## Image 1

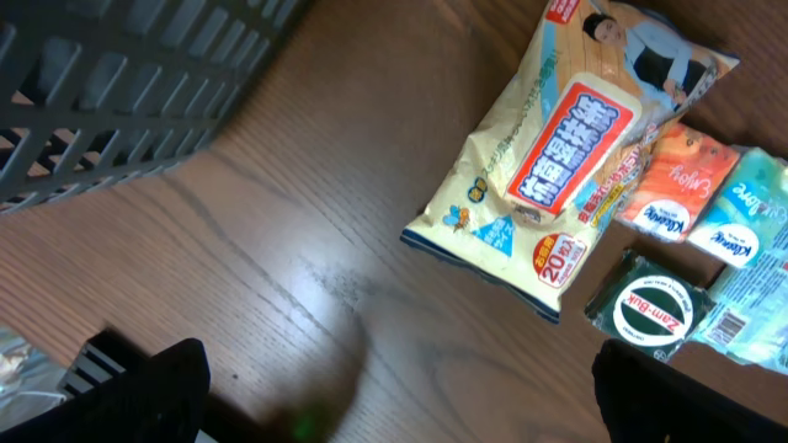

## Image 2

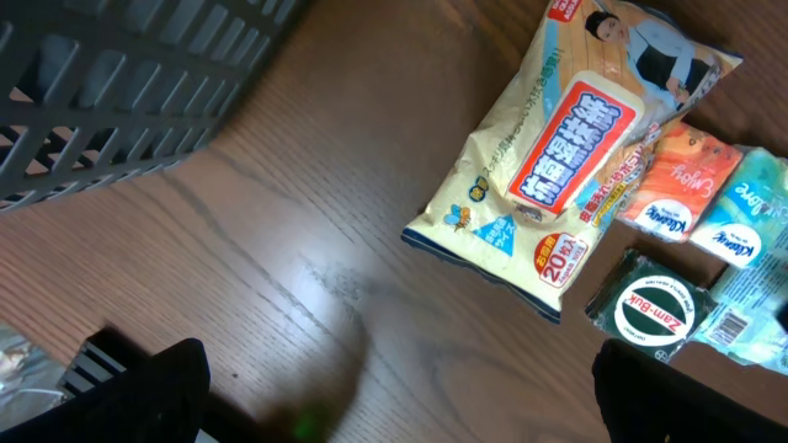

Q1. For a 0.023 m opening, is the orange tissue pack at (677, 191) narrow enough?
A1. nope

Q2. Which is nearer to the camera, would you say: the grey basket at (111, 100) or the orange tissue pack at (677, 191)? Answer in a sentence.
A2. The grey basket is nearer.

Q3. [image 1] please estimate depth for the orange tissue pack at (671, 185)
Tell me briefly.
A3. Roughly 0.268 m from the viewpoint.

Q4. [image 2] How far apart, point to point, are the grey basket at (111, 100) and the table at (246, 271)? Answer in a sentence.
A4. The distance is about 0.194 m.

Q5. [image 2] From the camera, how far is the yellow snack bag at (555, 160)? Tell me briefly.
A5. 0.266 m, roughly.

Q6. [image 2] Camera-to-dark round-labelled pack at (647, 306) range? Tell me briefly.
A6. Roughly 0.288 m.

